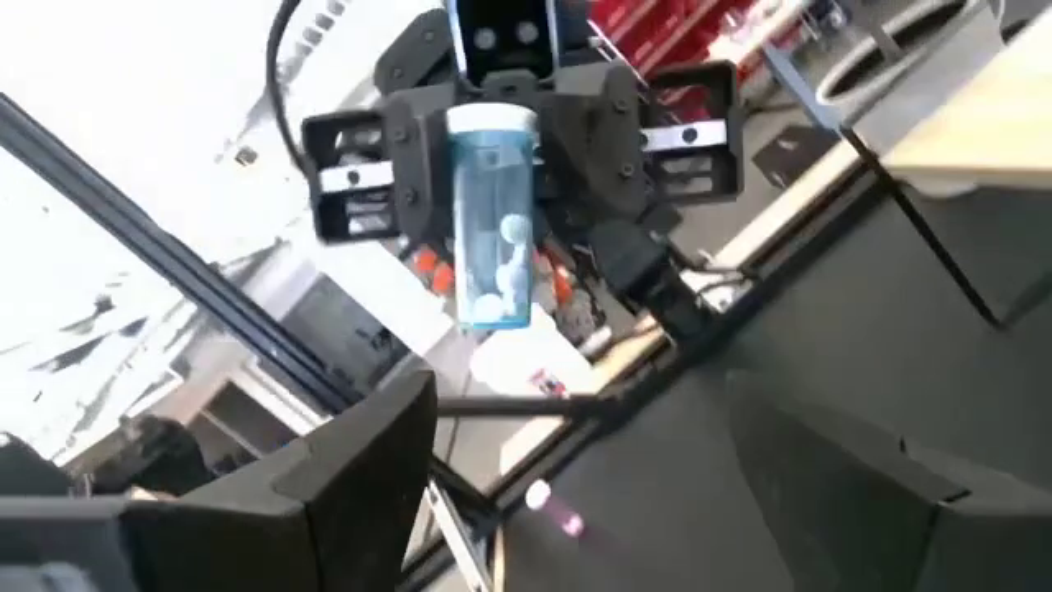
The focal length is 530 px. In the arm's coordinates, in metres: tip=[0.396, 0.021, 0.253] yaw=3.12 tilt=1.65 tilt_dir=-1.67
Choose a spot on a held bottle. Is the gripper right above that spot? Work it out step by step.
Held bottle: at (495, 222)
Going straight down, the gripper lands: below the image
Offset right in the image ≈ 0.007 m
Offset up in the image ≈ 0.050 m
Image right, in the arm's axes = (cos(yaw), sin(yaw)) = (cos(3.12), sin(3.12)) = (-1.000, 0.022)
Image up, in the arm's axes = (-sin(yaw), cos(yaw)) = (-0.022, -1.000)
Move = offset right · image right + offset up · image up = 0.007 · (-1.000, 0.022) + 0.050 · (-0.022, -1.000) = (-0.008, -0.050) m
Target = tip + move = (0.396, 0.021) + (-0.008, -0.050) = (0.388, -0.029) m
Length of the move = √((-0.008)² + (-0.050)²) = 0.051 m
Lined up (within 0.02 m)? 0.051 ≥ 0.02, so no
